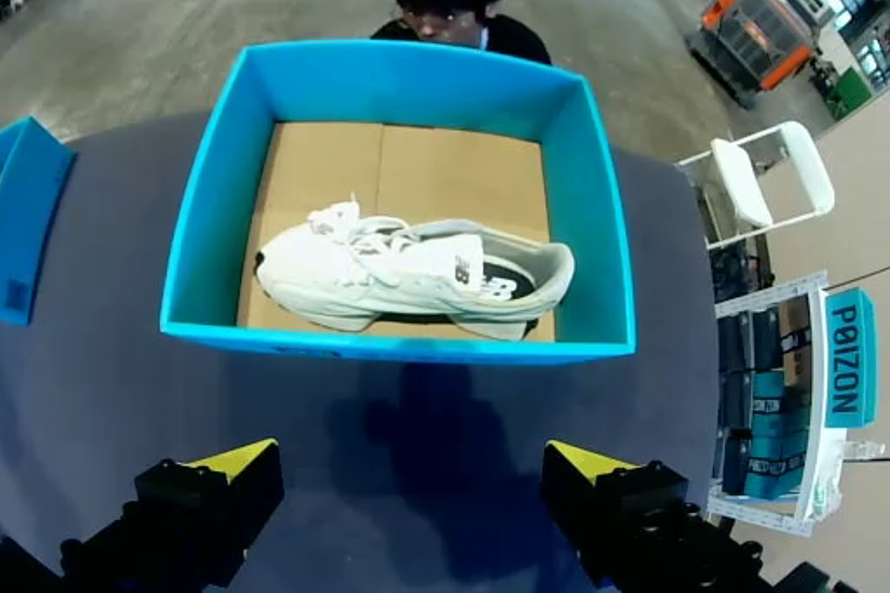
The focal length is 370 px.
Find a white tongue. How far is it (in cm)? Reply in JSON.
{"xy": [452, 256], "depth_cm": 29.2}
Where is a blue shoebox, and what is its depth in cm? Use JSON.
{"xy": [386, 82], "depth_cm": 34.7}
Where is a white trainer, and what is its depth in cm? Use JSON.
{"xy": [345, 270], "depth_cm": 29.9}
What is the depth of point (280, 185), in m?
0.39
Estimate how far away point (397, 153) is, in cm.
41.5
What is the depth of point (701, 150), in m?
1.53
